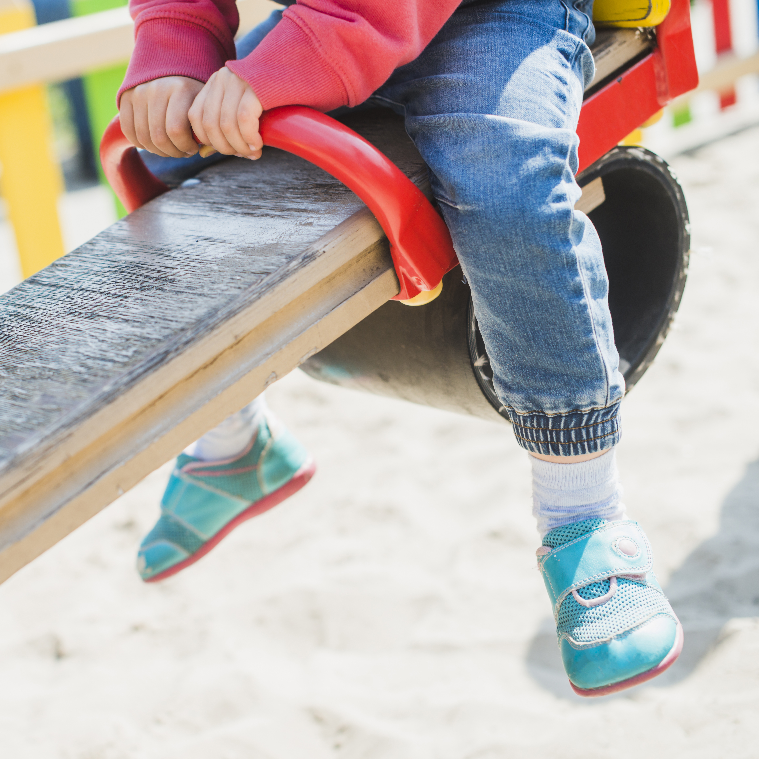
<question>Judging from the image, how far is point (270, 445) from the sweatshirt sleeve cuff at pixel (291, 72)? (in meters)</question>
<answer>0.38</answer>
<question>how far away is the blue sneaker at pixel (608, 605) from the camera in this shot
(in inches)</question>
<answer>35</answer>
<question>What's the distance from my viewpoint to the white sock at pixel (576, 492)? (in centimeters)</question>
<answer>92</answer>
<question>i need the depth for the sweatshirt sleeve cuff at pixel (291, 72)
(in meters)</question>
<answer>0.88</answer>
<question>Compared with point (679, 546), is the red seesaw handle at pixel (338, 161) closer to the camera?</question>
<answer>yes</answer>
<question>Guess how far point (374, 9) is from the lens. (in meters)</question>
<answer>0.88</answer>
